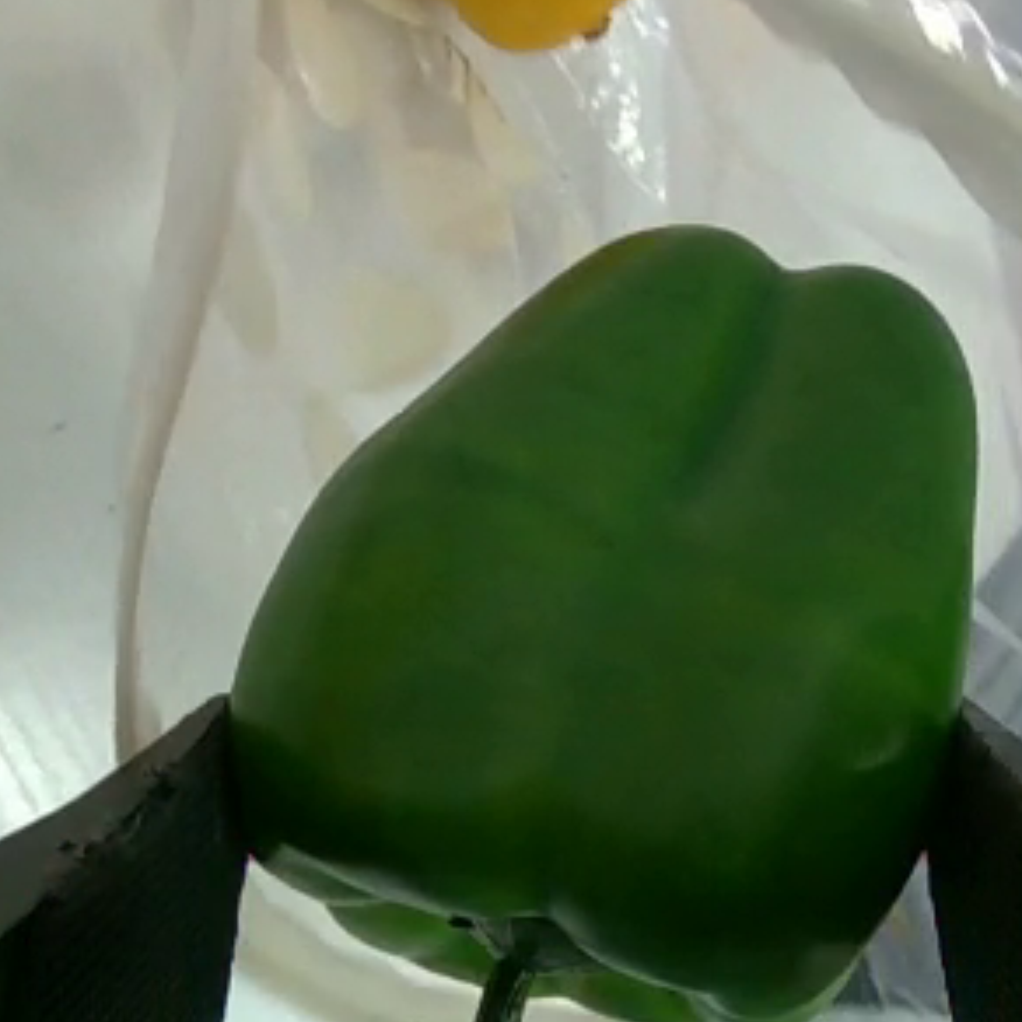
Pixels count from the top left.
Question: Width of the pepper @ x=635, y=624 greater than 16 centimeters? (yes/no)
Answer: No

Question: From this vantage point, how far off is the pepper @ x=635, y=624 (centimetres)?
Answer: Its depth is about 11.5 centimeters.

